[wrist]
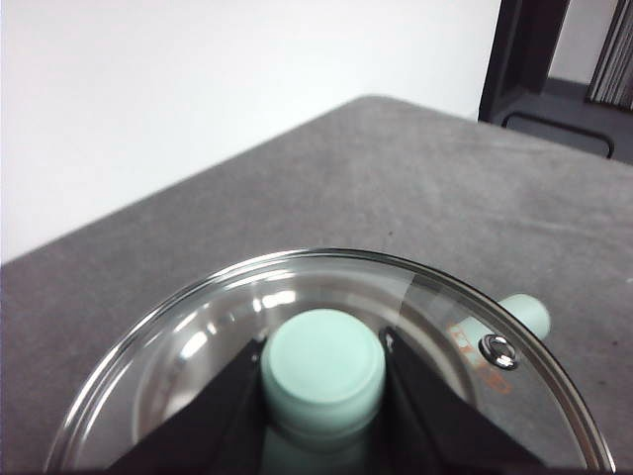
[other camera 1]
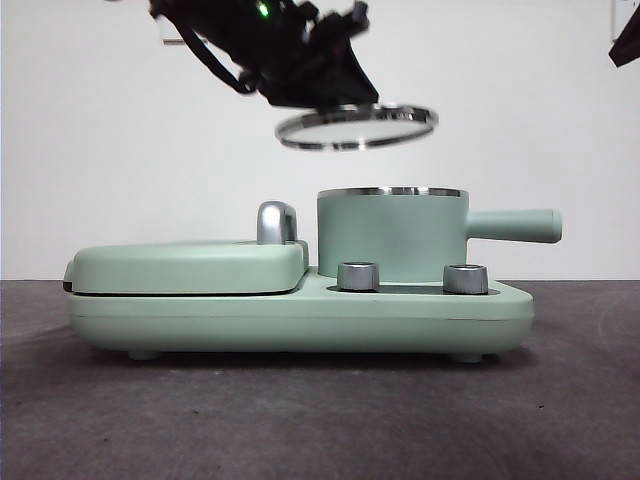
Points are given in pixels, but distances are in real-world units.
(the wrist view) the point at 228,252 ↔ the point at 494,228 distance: 31.4 cm.
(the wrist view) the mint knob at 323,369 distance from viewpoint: 10.5 cm.
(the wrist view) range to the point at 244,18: 59.1 cm.
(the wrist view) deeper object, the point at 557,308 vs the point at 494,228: The point at 494,228.
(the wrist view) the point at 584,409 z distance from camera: 13.8 cm.
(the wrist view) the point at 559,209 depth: 57.3 cm.
